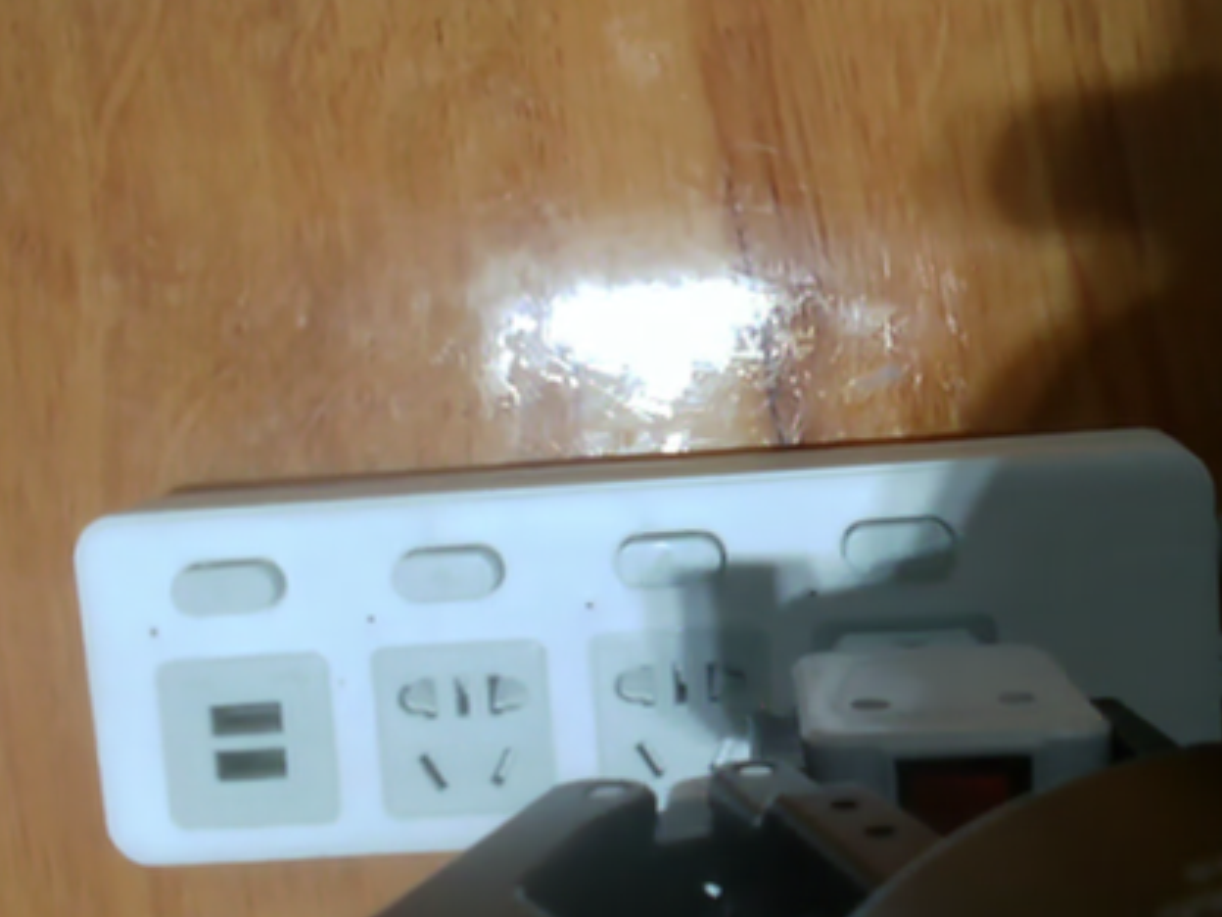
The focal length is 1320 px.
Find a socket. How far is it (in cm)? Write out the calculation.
Location: (465, 715)
Opposite edges: (459, 643), (470, 813)
Size in the image = sqrt((470 - 459)**2 + (813 - 643)**2) = 170 px
True size ~ 3.3 cm
Depth = focal length * true size / size in the image = 1320 * 3.3 / 170 = 25.6 cm
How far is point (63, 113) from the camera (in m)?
0.28
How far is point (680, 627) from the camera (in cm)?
24.5
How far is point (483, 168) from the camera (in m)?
0.27
